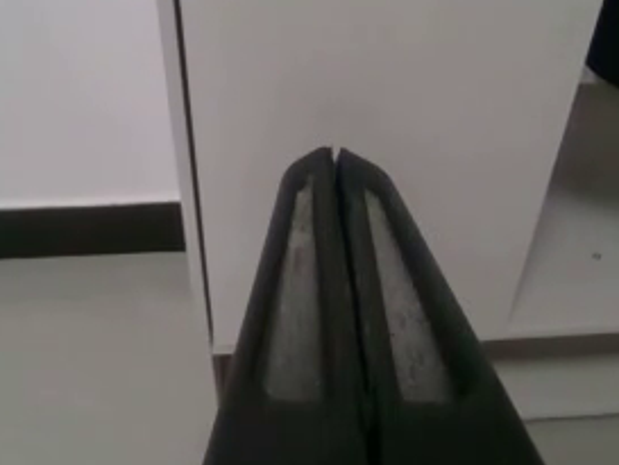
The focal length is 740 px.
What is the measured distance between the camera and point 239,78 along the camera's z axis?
1.229ft

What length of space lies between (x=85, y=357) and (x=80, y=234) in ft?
0.441

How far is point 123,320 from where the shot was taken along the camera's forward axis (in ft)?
2.344

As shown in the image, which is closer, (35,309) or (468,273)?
(468,273)

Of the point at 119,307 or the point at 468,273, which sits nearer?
the point at 468,273

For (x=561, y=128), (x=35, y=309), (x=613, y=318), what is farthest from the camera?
(x=35, y=309)

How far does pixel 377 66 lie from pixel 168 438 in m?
0.388

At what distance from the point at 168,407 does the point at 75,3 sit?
1.152 ft

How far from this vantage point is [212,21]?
0.351 m

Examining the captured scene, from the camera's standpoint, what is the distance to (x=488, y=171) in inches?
17.55

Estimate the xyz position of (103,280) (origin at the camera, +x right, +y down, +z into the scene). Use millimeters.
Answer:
(-209, 48, 746)

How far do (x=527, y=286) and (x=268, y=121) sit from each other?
300mm

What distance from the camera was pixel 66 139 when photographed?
68.5cm

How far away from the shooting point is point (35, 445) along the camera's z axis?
0.619m

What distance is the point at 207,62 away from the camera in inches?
14.37

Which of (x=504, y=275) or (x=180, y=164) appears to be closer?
(x=180, y=164)

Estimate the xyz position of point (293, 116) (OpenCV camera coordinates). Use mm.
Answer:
(-9, -62, 397)

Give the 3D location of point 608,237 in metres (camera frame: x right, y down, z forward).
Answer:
(0.252, 0.004, 0.642)

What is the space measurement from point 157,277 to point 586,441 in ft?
1.386

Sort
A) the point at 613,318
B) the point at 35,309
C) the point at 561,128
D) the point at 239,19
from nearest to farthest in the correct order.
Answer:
the point at 239,19 < the point at 561,128 < the point at 613,318 < the point at 35,309

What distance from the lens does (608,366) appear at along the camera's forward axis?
0.671m

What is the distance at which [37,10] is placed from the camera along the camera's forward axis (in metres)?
0.597

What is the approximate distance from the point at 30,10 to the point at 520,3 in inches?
16.11
